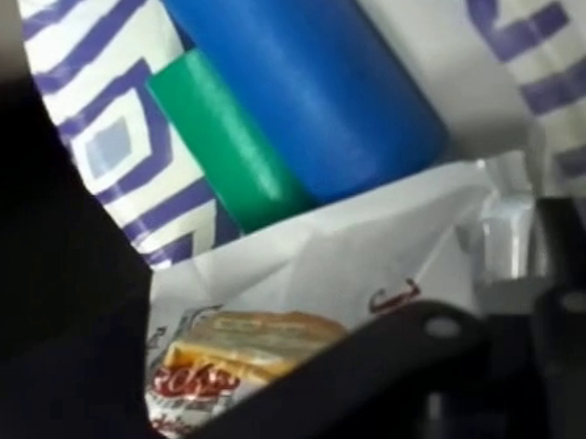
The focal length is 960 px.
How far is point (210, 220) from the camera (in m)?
0.236
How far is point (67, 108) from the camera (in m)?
0.228
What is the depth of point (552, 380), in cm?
10.2
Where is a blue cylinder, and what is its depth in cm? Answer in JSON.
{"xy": [261, 4], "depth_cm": 19.0}
